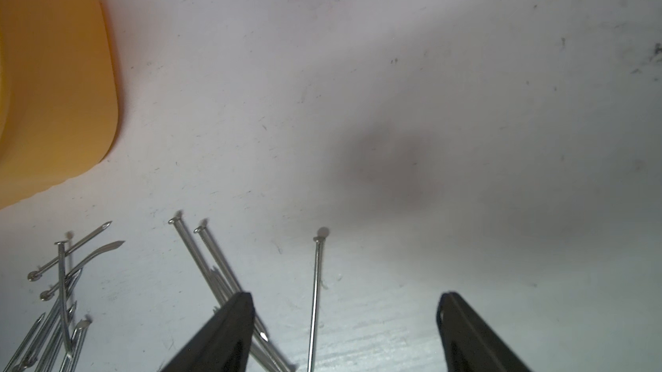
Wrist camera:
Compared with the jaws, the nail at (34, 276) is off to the left.
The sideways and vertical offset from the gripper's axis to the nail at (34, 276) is 227 mm left and 73 mm down.
